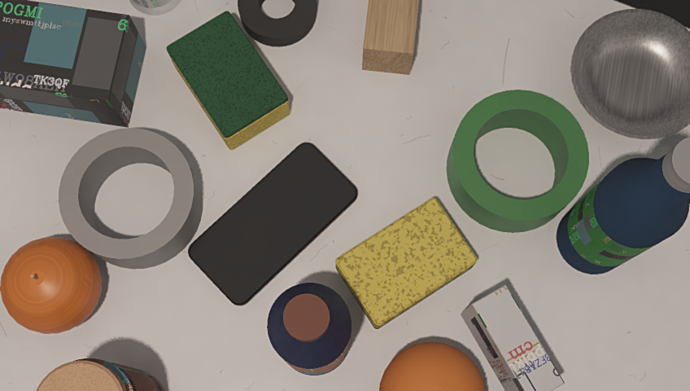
Q1. what is distance of the sponge located at 405,262 to the camera
Report lengths in cm. Digits only.
A1. 70.8

Q2. Let me check the distance from the bowl located at 635,73 to the box located at 510,344. Report lengths in cm. Digits only.
A2. 28.0

Q3. What's the camera's distance to the spot at pixel 321,232 in cm? Digits only.
A3. 74.4

Q4. what depth is the box located at 510,344 at
Report lengths in cm. Digits only.
A4. 65.6

